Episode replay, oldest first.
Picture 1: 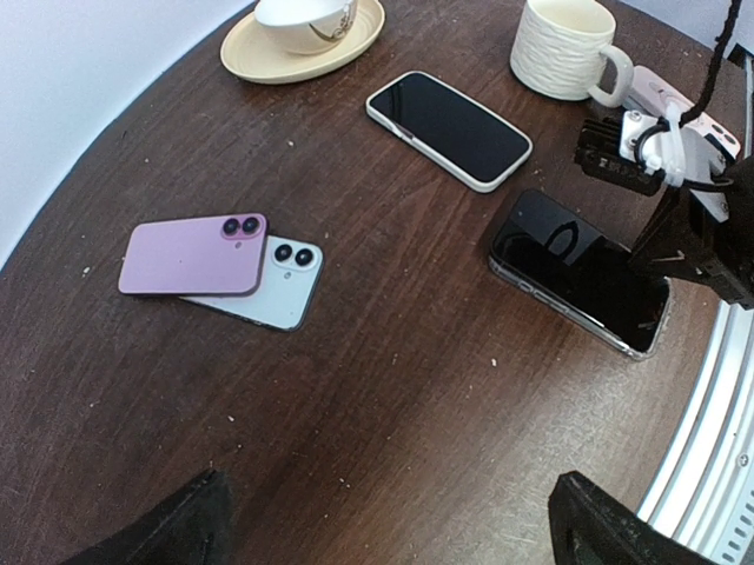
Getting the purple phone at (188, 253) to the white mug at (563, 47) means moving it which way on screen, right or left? right
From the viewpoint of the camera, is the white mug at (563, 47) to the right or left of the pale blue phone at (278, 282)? right
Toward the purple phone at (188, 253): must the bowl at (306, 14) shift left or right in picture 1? left
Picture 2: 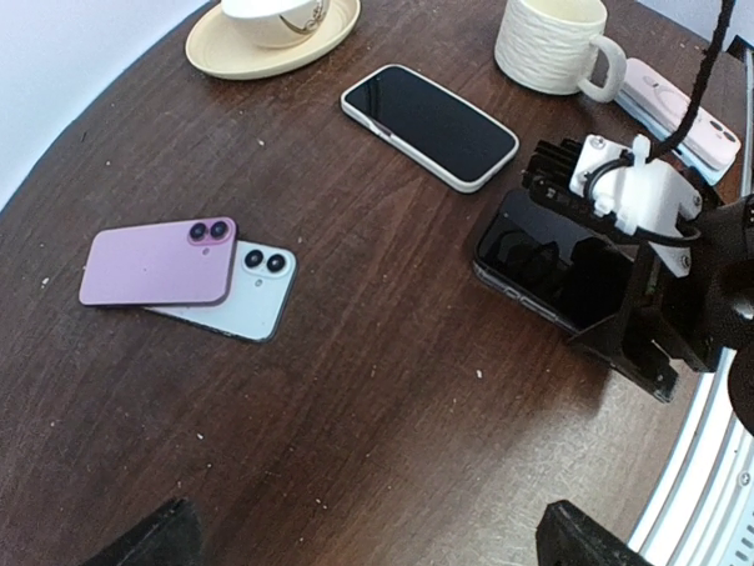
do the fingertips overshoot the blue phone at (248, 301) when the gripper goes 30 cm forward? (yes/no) yes
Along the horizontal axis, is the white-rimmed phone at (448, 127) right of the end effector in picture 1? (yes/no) yes
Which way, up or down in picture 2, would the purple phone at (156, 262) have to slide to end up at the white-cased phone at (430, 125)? up
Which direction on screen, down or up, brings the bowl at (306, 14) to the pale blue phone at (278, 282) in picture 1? down
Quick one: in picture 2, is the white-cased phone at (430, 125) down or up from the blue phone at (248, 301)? up
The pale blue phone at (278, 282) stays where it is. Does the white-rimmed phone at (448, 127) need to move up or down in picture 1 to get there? down
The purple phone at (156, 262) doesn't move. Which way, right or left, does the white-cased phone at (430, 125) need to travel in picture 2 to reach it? left
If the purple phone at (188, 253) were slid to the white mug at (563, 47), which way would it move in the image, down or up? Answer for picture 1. up
